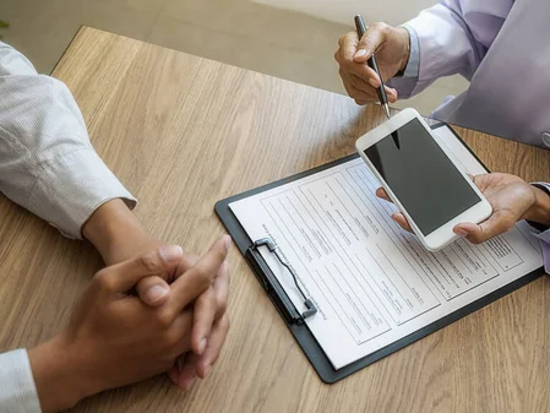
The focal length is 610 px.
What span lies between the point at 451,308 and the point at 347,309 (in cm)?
12

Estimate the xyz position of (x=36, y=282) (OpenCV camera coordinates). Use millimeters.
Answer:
(-250, 80, 654)

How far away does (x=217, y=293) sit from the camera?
625 mm

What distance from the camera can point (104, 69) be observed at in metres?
0.84

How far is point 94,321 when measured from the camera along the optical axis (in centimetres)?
59

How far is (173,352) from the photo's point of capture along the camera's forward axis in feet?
1.97

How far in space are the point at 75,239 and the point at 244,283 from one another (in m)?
0.19

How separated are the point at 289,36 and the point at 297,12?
11cm

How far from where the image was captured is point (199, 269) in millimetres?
603

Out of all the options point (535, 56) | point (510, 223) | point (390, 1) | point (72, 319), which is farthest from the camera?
point (390, 1)

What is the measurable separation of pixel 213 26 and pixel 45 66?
51 cm

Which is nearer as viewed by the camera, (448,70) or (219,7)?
(448,70)

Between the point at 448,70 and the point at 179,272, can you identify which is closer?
the point at 179,272

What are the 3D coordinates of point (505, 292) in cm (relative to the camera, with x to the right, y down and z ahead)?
(27, 10, 71)

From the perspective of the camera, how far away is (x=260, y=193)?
2.46 ft

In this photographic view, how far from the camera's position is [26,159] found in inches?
27.0

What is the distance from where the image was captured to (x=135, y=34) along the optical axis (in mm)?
1848

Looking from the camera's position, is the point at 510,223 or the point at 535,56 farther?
the point at 535,56

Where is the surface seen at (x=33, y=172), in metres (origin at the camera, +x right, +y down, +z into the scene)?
(-0.26, -0.04, 0.68)

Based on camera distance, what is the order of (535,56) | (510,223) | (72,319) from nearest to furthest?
(72,319)
(510,223)
(535,56)

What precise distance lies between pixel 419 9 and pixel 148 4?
0.84 m

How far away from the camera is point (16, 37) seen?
181cm

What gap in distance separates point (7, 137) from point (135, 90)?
0.19 meters
